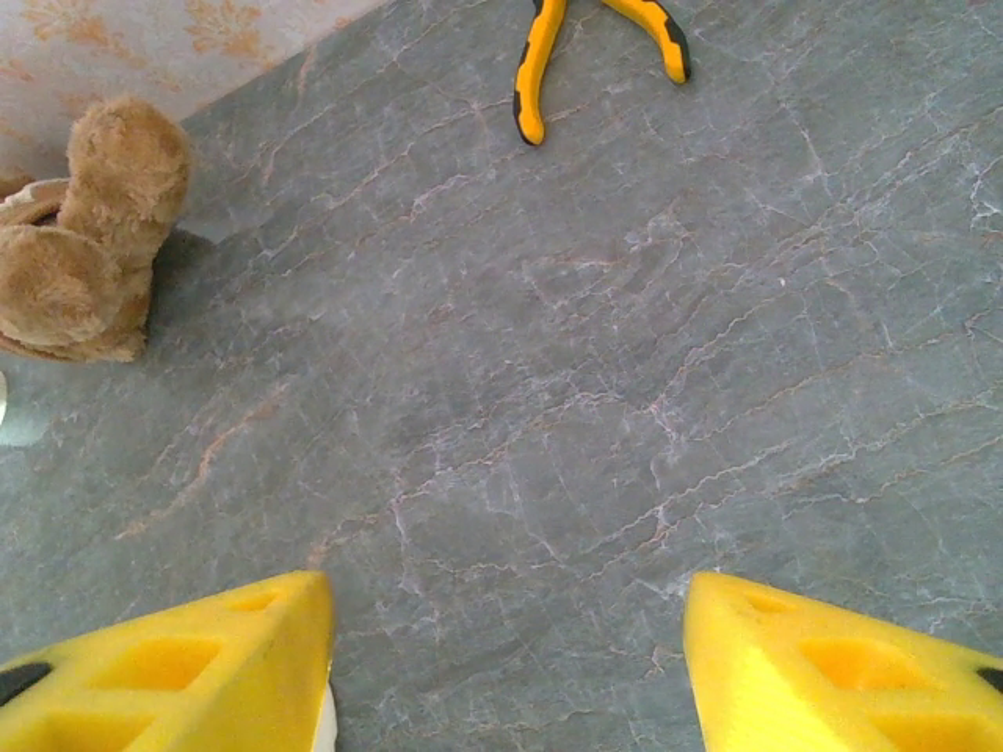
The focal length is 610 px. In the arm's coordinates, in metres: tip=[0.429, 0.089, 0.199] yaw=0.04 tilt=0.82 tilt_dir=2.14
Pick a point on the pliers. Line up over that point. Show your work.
Pliers: pixel (524, 102)
Spot straight below the gripper: (720, 547)
Gap right in the image: about -0.075 m
Gap up in the image: about 0.216 m
Image right, in the arm's axes = (cos(yaw), sin(yaw)) = (cos(0.04), sin(0.04)) = (0.999, 0.040)
Image up, in the arm's axes = (-sin(yaw), cos(yaw)) = (-0.040, 0.999)
Move = gap right * image right + gap up * image up = -0.075 * (0.999, 0.040) + 0.216 * (-0.040, 0.999) = (-0.084, 0.213) m
Target = tip + move = (0.429, 0.089) + (-0.084, 0.213) = (0.345, 0.302) m
Distance to move = sqrt((-0.084)^2 + 0.213^2) = 0.229 m
Lined up before the move (within 0.02 m)? 0.229 >= 0.02, so no
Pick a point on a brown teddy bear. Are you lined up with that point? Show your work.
Brown teddy bear: pixel (79, 267)
Spot straight below the gripper: (720, 547)
Gap right in the image: about -0.298 m
Gap up in the image: about 0.140 m
Image right, in the arm's axes = (cos(yaw), sin(yaw)) = (cos(0.04), sin(0.04)) = (0.999, 0.040)
Image up, in the arm's axes = (-sin(yaw), cos(yaw)) = (-0.040, 0.999)
Move = gap right * image right + gap up * image up = -0.298 * (0.999, 0.040) + 0.140 * (-0.040, 0.999) = (-0.303, 0.128) m
Target = tip + move = (0.429, 0.089) + (-0.303, 0.128) = (0.126, 0.217) m
Distance to move = sqrt((-0.303)^2 + 0.128^2) = 0.329 m
Lined up (within 0.02 m)? 0.329 >= 0.02, so no
